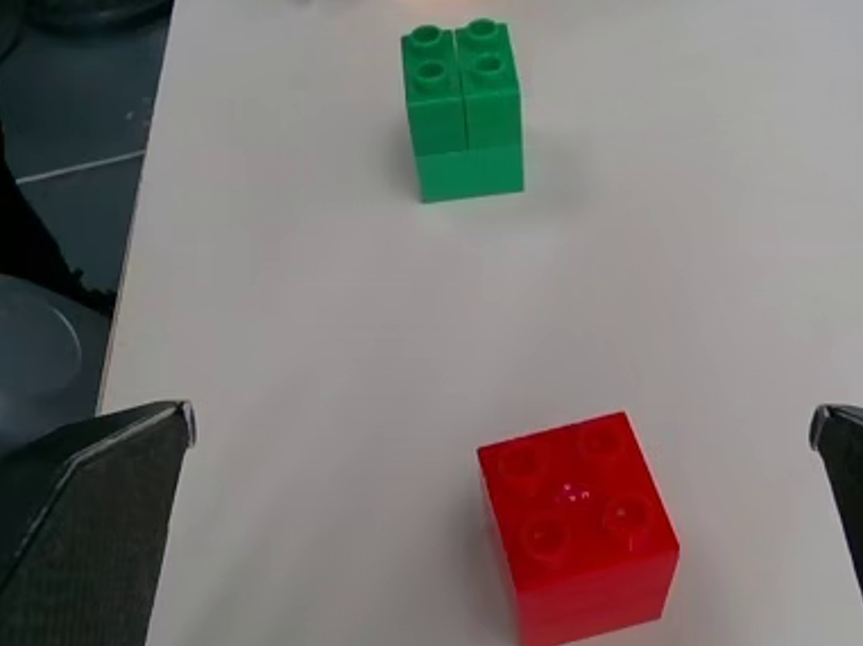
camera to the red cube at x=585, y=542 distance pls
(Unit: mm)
Around 157 millimetres.

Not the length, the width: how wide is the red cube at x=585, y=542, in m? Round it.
Best guess: 0.03 metres.

